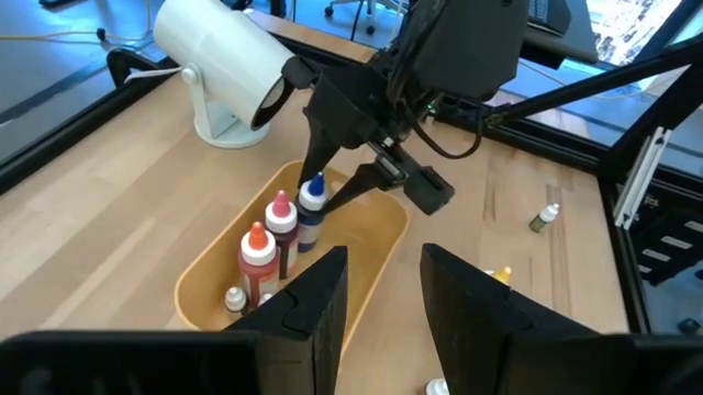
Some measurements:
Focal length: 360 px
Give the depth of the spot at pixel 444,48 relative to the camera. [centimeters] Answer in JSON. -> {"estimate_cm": 20.2}
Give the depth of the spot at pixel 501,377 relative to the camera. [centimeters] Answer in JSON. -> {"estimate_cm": 6.3}
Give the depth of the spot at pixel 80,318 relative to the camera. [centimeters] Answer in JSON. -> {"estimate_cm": 31.6}
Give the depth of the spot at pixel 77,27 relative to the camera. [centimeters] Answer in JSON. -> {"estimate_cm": 209.0}
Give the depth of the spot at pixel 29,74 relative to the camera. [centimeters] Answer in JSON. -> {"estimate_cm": 175.4}
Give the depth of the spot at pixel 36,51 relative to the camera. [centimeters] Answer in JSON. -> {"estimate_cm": 187.7}
